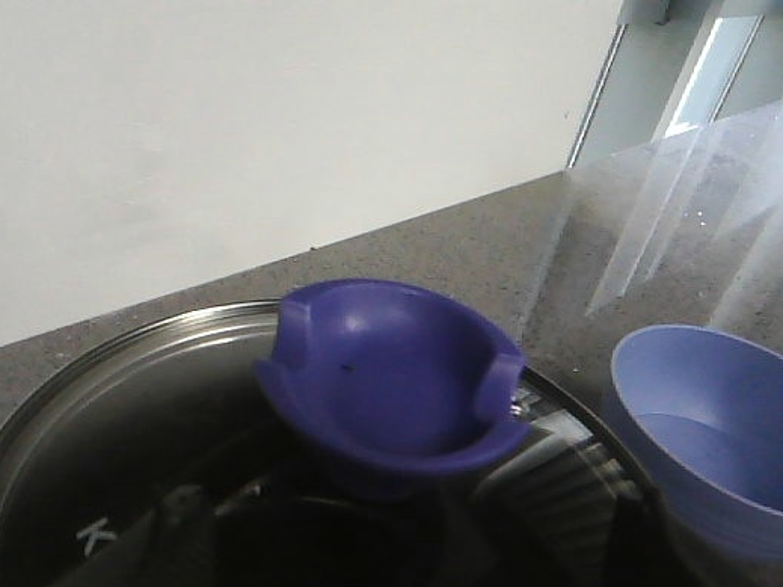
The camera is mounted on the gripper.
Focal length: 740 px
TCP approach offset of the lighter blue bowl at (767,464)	11.2 inches
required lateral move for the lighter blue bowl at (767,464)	Right
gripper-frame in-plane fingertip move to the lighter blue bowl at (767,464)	8.2 inches right and 6.1 inches down
